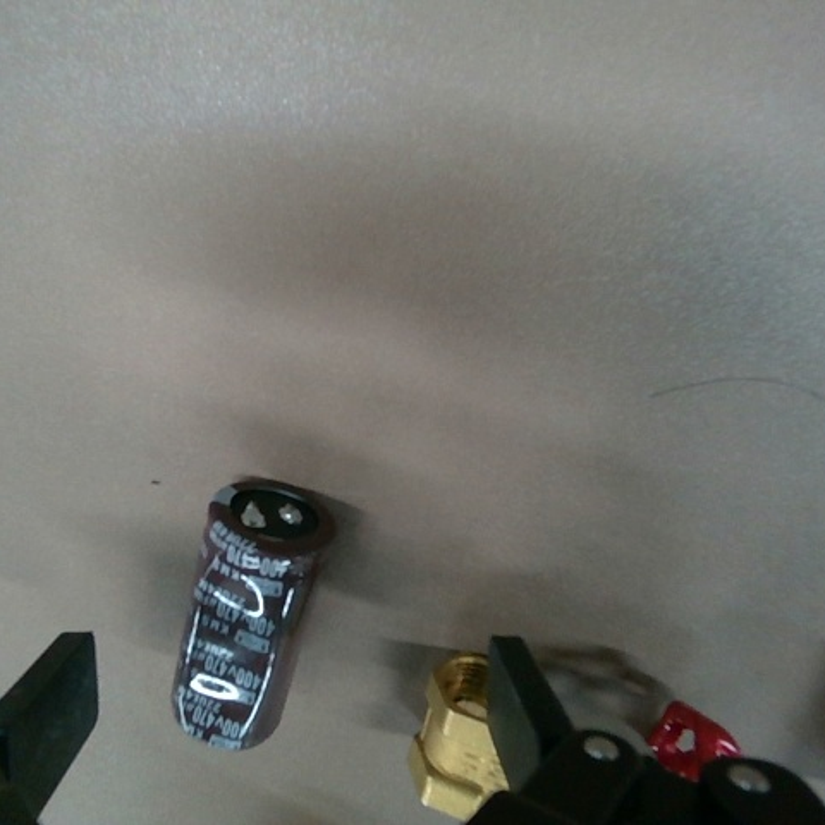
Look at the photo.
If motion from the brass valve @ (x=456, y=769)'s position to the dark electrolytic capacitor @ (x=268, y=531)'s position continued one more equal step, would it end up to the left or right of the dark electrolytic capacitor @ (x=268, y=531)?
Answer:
Left.
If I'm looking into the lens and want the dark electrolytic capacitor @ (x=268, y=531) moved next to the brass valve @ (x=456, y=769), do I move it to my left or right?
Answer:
Left.
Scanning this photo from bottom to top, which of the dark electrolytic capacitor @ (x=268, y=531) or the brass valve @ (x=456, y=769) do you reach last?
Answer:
The dark electrolytic capacitor.
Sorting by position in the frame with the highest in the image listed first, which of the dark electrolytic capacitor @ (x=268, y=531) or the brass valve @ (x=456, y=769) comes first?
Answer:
The dark electrolytic capacitor.
